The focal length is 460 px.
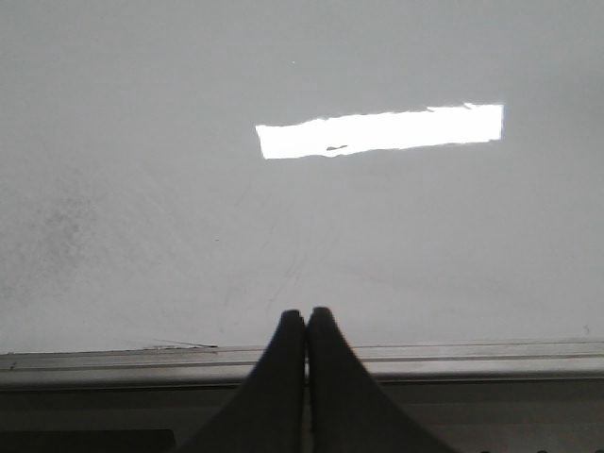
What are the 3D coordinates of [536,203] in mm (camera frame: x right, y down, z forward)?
(141, -8, 284)

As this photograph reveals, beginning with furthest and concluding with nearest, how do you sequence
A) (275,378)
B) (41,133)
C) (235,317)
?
(41,133) → (235,317) → (275,378)

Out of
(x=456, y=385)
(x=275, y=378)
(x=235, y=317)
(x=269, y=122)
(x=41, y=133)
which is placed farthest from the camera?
(x=41, y=133)

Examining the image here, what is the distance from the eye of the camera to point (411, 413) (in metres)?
0.295

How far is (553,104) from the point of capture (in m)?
0.302

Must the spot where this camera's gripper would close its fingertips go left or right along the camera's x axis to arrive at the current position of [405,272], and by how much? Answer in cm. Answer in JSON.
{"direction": "right", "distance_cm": 6.0}

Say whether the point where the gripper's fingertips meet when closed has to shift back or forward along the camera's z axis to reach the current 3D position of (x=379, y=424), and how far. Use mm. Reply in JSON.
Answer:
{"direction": "back", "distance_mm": 50}

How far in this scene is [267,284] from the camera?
11.54 inches

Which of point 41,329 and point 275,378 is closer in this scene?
point 275,378

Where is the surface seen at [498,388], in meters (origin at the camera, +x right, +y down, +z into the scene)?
(0.110, 0.098, 0.265)

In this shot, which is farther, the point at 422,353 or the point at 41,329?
the point at 41,329

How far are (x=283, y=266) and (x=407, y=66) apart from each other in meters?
0.165

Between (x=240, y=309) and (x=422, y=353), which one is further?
(x=240, y=309)

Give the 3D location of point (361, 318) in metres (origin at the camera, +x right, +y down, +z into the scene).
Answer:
(0.034, 0.062, 0.279)

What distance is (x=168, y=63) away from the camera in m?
0.356

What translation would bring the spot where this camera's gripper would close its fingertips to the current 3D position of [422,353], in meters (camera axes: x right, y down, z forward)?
(0.066, 0.047, 0.149)

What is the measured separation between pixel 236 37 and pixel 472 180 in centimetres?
20.5

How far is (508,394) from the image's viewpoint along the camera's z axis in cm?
26.7

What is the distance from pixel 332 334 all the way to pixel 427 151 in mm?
231

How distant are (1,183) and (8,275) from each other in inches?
2.83

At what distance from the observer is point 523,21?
0.324 meters

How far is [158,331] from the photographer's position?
0.963 feet

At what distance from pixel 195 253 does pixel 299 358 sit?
0.753 feet

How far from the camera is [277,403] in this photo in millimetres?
73

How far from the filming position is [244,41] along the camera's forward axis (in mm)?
353

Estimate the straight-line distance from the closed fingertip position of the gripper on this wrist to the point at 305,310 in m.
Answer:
0.170

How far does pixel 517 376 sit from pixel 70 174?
1.053 feet
